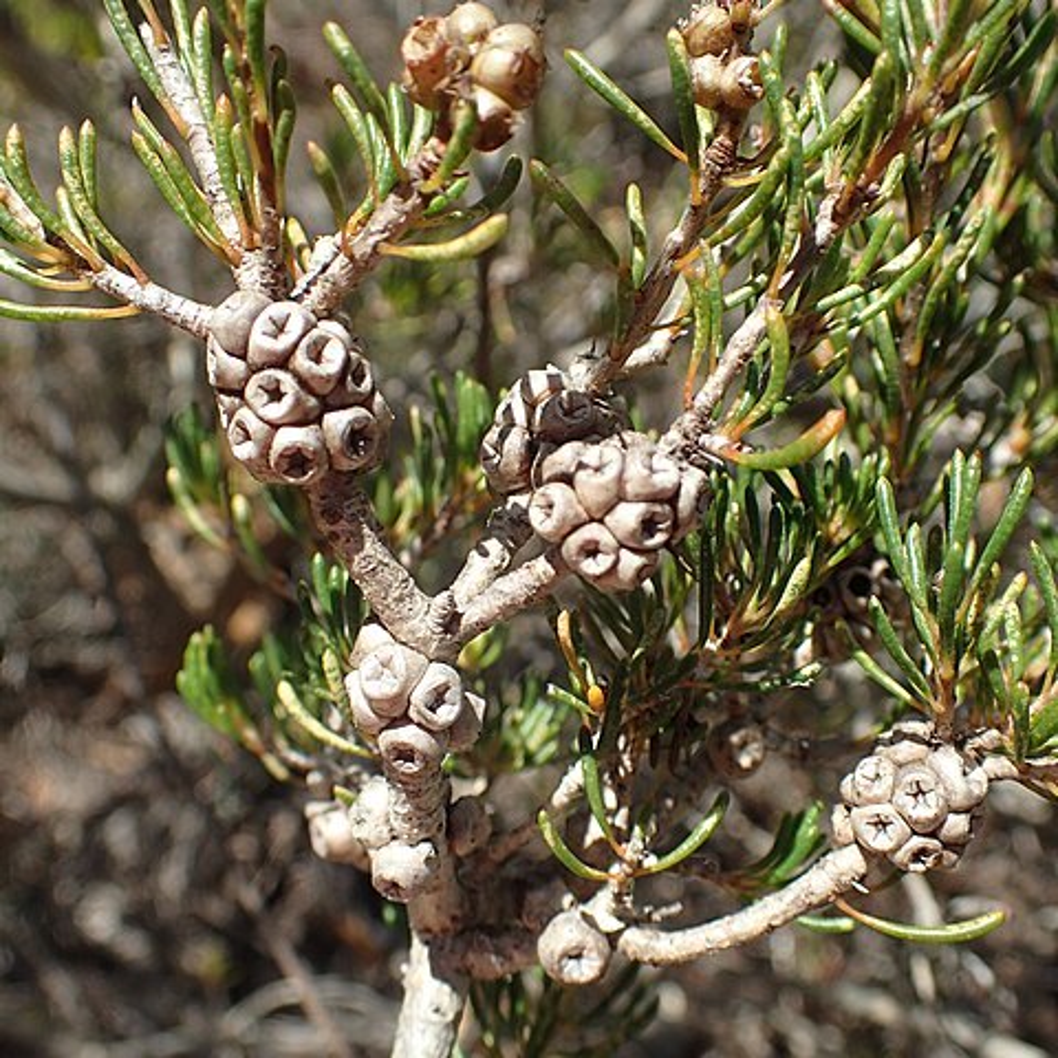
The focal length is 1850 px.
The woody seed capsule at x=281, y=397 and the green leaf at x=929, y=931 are 2 inches apart.
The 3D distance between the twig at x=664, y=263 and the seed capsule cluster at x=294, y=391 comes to 1 inch.
